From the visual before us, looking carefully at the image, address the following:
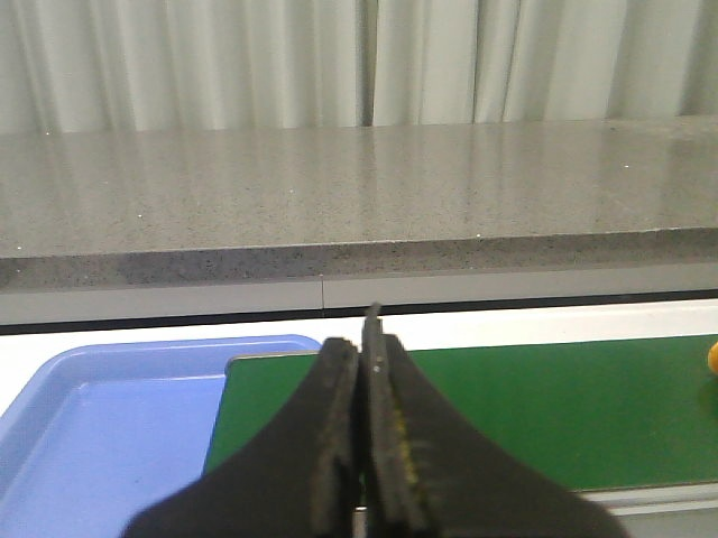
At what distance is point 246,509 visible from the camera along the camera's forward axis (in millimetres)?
55

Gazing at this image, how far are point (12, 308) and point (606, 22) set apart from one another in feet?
3.35

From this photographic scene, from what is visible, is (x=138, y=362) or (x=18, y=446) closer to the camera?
(x=18, y=446)

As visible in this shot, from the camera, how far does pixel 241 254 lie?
1.905ft

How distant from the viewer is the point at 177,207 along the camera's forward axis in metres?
0.68

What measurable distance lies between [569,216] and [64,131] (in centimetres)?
88.8

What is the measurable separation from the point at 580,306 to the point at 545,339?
0.303 ft

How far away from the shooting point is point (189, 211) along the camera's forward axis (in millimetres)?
671

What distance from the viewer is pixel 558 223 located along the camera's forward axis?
62.8 cm

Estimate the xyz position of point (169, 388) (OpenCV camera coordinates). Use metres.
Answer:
(-0.172, 0.129, 0.505)

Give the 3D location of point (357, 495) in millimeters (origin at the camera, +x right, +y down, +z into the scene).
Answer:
(0, 47, 104)

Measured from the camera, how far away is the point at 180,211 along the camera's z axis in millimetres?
672

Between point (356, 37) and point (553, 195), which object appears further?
point (356, 37)

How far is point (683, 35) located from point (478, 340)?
2.612 feet

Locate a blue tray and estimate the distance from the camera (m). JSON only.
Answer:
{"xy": [101, 415], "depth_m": 0.475}

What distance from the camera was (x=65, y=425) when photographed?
0.46 m

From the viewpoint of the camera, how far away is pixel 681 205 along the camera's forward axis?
675 mm

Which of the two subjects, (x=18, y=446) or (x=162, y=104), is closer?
(x=18, y=446)
